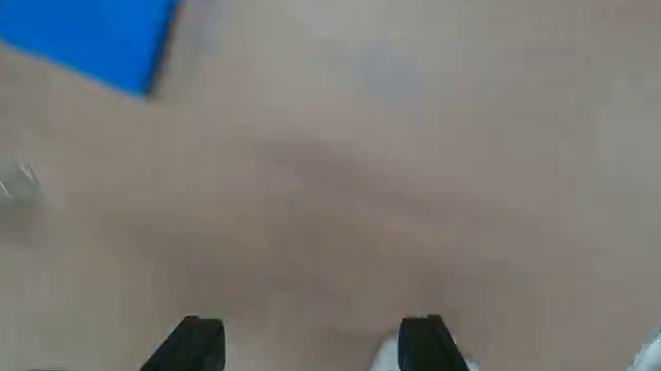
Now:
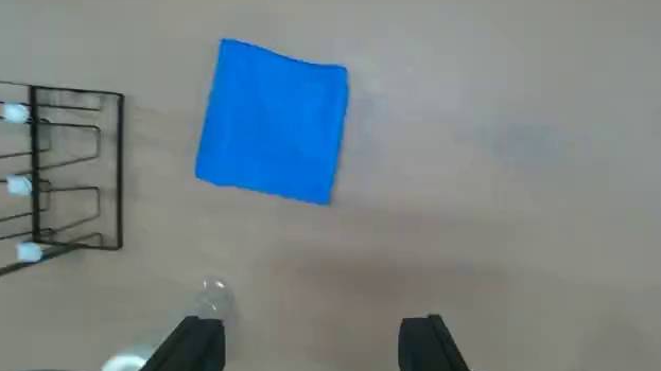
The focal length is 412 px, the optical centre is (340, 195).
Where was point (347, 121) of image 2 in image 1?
[182, 5]
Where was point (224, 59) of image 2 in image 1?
out of view
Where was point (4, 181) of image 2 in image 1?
out of view
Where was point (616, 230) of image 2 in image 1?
[458, 188]
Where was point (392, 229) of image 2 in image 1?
[219, 141]
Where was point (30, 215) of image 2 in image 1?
out of view
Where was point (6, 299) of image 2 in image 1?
out of view
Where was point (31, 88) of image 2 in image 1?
out of view
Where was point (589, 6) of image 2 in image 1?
out of view
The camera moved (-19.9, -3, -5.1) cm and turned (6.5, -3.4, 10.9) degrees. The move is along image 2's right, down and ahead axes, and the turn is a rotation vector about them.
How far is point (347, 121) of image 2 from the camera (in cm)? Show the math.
Match in image 1: (182, 5)
Lens distortion: small
Corrected for the turn = (182, 5) rotated by (-6.5, 3.4, -10.9) degrees = (188, 91)
Shift in x = 188 − 347 = -159 px
Pixels from centre = 188 − 340 = -152 px
Depth = (focal length × move right − pixels from centre × move ahead) ÷ shift = (412 × (-19.9) − (-152) × (-5.1)) ÷ (-159) = (-8198.8 − 775.2) ÷ (-159) = -8974 ÷ (-159) = 56.4 cm
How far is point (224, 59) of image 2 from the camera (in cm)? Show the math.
Match in image 1: out of view, so can't triangulate
Depth by eye ≈ 53.2 cm
